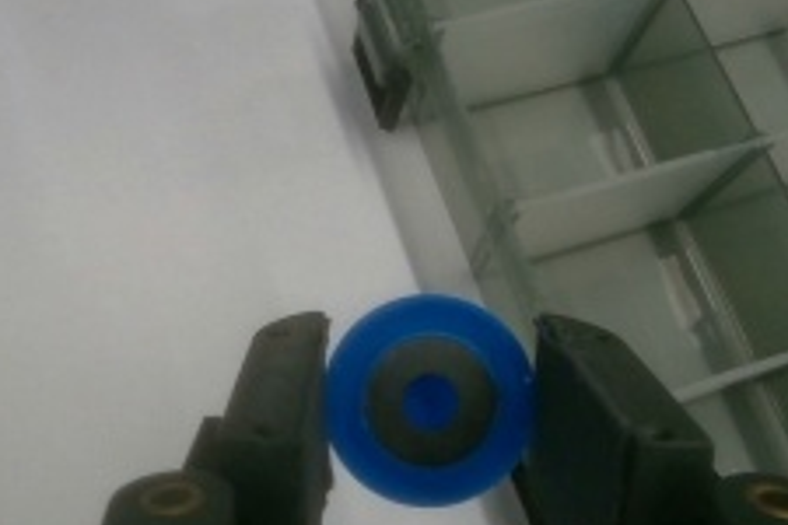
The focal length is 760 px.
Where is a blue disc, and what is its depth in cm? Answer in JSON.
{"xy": [425, 418], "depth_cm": 8.6}
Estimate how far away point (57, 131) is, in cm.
20.3
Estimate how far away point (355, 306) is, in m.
0.196
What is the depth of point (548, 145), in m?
0.215
